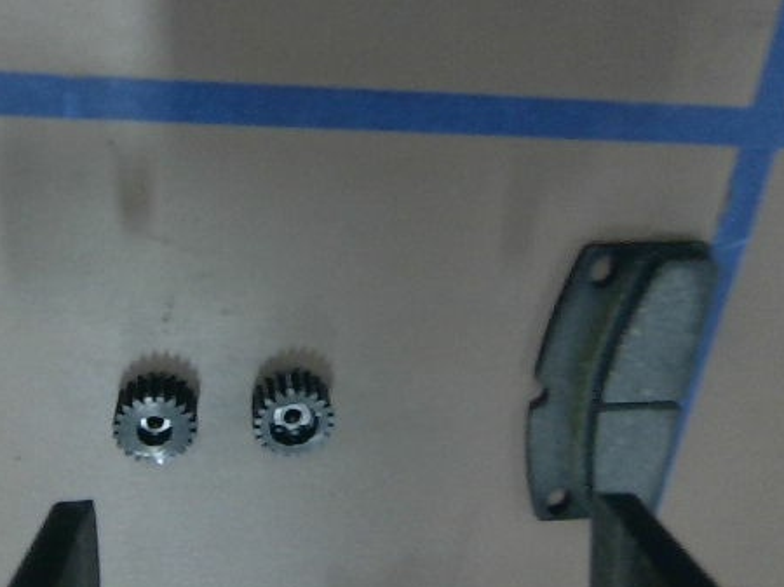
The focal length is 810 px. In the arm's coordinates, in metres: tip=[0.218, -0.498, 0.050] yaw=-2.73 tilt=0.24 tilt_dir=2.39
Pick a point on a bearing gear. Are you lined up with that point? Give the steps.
Bearing gear: pixel (154, 420)
Going straight down, the gripper lands at: (304, 377)
Gap right in the image ≈ -0.039 m
Gap up in the image ≈ -0.010 m
Image right, in the arm's axes = (cos(yaw), sin(yaw)) = (cos(-2.73), sin(-2.73)) = (-0.916, -0.400)
Image up, in the arm's axes = (-sin(yaw), cos(yaw)) = (0.400, -0.916)
Move = gap right · image right + gap up · image up = -0.039 · (-0.916, -0.400) + (-0.010) · (0.400, -0.916) = (0.032, 0.025) m
Target = tip + move = (0.218, -0.498) + (0.032, 0.025) = (0.250, -0.473) m
Distance to move = √(0.032² + 0.025²) = 0.041 m
Lined up (within 0.02 m)? 0.041 ≥ 0.02, so no
